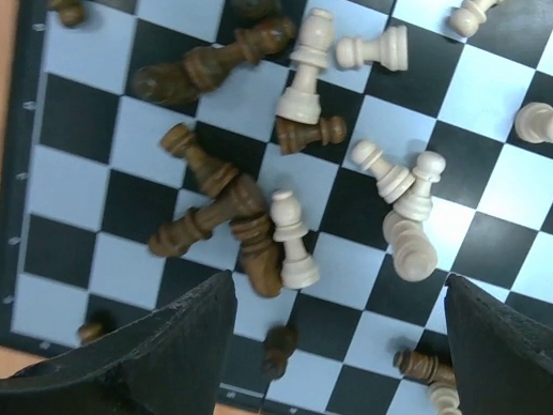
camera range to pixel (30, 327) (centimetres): 24.3
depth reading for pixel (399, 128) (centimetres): 19.2
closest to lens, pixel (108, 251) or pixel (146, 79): pixel (146, 79)
